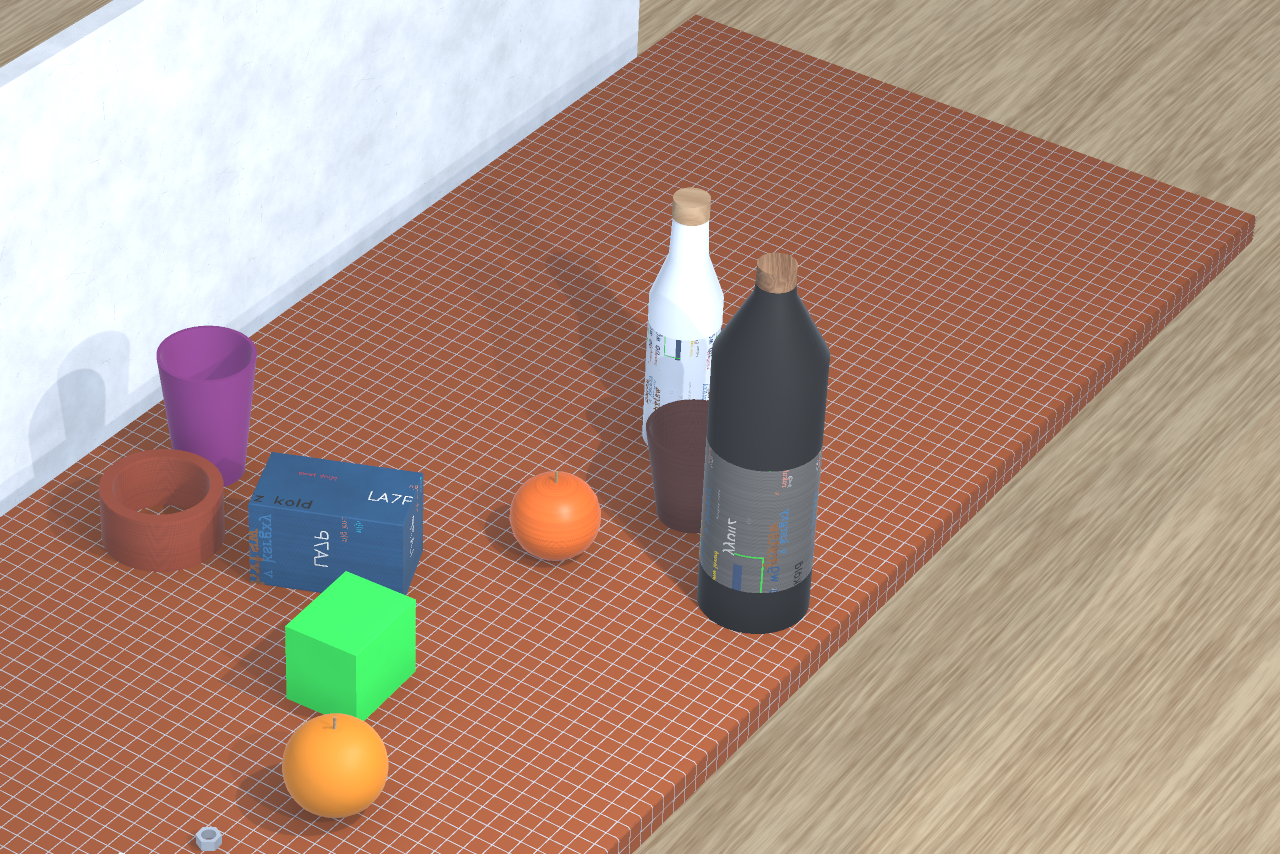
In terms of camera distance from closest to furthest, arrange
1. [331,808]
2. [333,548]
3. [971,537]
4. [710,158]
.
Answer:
[331,808] → [333,548] → [710,158] → [971,537]

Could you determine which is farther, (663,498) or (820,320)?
(820,320)

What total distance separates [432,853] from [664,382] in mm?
523

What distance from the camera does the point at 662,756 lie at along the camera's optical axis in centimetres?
274.1

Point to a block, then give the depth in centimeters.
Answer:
(350, 647), 271.8 centimeters

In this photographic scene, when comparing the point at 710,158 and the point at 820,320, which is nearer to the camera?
the point at 820,320

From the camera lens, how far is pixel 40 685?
2778 mm

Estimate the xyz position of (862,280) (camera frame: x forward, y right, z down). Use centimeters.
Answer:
(326.9, 19.5, -12.9)

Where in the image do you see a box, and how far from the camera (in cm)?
(334, 523), 283.9 cm

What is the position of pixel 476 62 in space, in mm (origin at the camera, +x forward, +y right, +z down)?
(3465, -152, -339)

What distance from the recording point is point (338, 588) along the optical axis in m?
2.77

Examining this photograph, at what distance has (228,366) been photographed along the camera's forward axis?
2985 mm

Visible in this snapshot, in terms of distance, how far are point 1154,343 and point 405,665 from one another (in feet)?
5.71

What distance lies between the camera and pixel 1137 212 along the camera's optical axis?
3378mm

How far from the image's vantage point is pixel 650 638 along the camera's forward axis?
2852 millimetres

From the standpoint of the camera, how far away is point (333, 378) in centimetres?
311.6

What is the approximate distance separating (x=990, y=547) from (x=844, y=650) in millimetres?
246

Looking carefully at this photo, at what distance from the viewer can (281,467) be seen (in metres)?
2.88

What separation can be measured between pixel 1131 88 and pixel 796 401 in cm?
216.4
